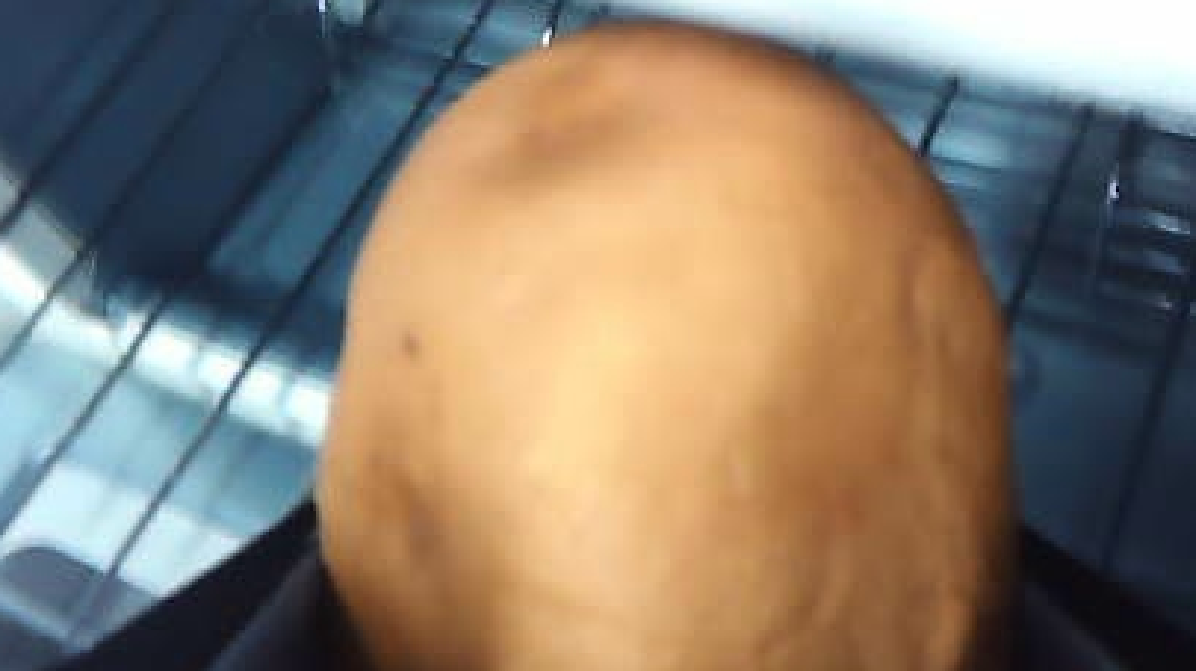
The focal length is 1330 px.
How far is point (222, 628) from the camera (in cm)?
9.9
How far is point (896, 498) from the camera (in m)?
0.09
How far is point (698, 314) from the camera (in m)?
0.09
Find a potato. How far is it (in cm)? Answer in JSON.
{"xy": [662, 486], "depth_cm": 8.4}
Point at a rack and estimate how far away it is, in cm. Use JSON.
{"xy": [78, 430], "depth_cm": 25.6}
